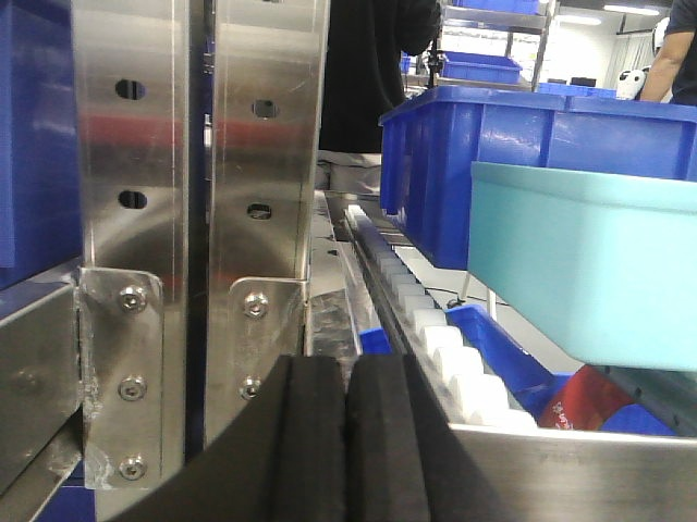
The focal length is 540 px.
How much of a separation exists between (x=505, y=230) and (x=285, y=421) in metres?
0.367

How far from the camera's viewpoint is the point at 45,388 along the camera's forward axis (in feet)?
0.845

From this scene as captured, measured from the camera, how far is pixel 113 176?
252mm

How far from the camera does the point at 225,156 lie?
257 millimetres

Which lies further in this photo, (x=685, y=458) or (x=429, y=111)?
(x=429, y=111)

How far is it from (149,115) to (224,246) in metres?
0.071

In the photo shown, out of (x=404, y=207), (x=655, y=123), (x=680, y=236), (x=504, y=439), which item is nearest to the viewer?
(x=504, y=439)

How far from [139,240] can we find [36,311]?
53 millimetres

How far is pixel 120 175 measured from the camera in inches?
9.91

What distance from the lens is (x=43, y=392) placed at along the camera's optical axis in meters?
0.257

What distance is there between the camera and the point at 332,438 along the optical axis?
0.085m

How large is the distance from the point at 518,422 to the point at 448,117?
12.83 inches

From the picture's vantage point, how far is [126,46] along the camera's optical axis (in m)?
0.233

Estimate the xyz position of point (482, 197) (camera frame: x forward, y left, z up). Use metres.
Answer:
(0.484, -0.133, 0.035)

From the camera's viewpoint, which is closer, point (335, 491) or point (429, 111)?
point (335, 491)

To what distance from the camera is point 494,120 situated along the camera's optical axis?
0.503 meters

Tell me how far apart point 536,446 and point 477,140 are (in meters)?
0.350

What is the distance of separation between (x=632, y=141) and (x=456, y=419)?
37.2cm

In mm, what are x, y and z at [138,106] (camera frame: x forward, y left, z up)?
(243, 88, 59)

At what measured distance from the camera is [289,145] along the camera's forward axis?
25.6 centimetres

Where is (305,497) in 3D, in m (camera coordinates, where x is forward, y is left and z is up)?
(0.073, 0.004, -0.035)

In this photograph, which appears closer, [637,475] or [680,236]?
[637,475]

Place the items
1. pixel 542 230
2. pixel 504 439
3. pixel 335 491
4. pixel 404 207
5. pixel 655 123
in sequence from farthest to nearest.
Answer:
pixel 404 207
pixel 655 123
pixel 542 230
pixel 504 439
pixel 335 491
